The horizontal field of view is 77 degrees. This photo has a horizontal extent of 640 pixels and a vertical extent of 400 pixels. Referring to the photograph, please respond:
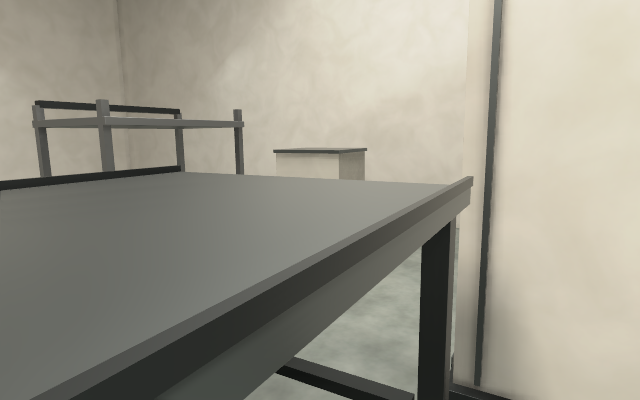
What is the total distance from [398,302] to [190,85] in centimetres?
486.1

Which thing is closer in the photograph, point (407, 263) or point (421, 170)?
point (407, 263)

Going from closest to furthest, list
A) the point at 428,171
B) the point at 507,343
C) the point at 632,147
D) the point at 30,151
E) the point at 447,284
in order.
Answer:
the point at 447,284 < the point at 632,147 < the point at 507,343 < the point at 428,171 < the point at 30,151

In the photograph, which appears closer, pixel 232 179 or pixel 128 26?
pixel 232 179

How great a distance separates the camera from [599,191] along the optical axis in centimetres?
114.8

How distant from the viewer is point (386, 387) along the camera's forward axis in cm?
120.1

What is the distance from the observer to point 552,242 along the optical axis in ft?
4.021

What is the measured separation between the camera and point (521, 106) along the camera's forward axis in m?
1.214

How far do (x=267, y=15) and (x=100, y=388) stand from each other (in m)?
5.552

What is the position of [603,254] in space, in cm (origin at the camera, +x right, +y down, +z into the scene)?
(82.1, 15.8, 116.5)

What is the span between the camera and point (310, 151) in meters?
3.494

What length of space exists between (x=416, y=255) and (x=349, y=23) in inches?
110.90

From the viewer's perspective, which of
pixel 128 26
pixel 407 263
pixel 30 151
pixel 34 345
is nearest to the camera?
pixel 34 345

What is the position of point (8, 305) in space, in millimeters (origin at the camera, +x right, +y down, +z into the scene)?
(-257, 87, 332)

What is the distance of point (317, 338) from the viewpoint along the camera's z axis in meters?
2.017

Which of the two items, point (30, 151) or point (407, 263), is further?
point (30, 151)

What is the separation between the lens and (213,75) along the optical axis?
5726 millimetres

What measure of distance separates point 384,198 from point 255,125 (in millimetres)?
4840

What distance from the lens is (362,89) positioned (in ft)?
15.248

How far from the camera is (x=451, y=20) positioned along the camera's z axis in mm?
4071

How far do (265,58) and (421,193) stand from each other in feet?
15.701

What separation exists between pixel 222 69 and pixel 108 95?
2.236 m

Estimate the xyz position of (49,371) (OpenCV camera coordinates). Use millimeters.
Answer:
(-159, 101, 237)
